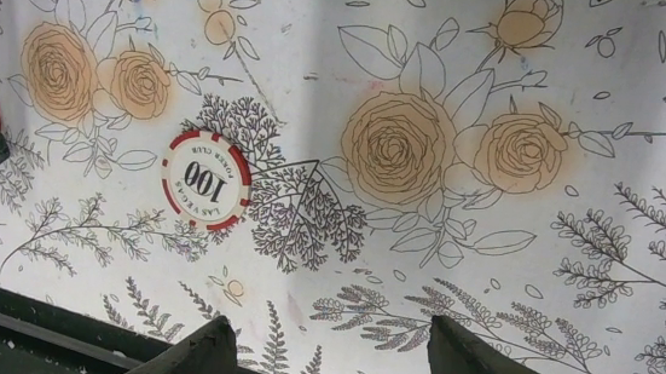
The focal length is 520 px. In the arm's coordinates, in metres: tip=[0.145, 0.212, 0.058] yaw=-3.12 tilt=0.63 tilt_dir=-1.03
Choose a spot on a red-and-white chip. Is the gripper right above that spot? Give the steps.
Red-and-white chip: pixel (207, 176)
Spot straight below the gripper: (383, 266)
Offset right in the picture ≈ -0.073 m
Offset up in the picture ≈ 0.031 m
Picture right, in the arm's axes = (cos(yaw), sin(yaw)) = (cos(-3.12), sin(-3.12)) = (-1.000, -0.022)
Picture up, in the arm's axes = (-sin(yaw), cos(yaw)) = (0.022, -1.000)
Move = offset right × picture right + offset up × picture up = -0.073 × (-1.000, -0.022) + 0.031 × (0.022, -1.000) = (0.074, -0.029) m
Target = tip + move = (0.145, 0.212) + (0.074, -0.029) = (0.219, 0.183) m
Distance to move = √(0.074² + (-0.029)²) = 0.079 m
Lined up (within 0.02 m)? 0.079 ≥ 0.02, so no
